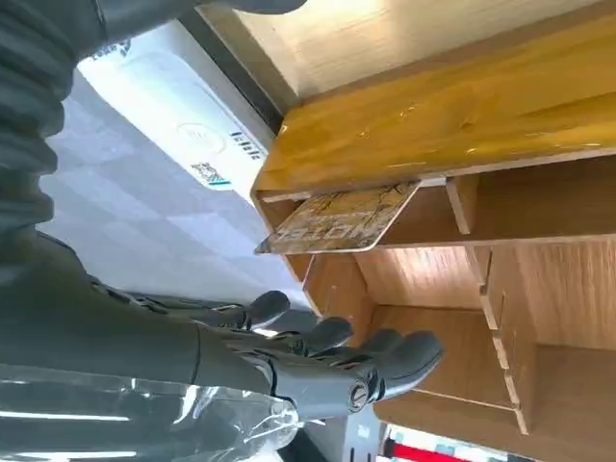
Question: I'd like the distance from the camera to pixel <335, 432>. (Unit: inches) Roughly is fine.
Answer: 46 inches or so.

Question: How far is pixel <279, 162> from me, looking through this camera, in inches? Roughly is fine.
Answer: 8 inches from the camera.

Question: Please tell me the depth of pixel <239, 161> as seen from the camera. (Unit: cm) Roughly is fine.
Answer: 26 centimeters or so.

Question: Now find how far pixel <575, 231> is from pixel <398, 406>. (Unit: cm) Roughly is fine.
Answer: roughly 17 centimeters

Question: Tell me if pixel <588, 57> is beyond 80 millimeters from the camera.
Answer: Yes.

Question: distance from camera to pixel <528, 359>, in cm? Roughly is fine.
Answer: Pixel <528, 359> sits about 22 centimeters away.

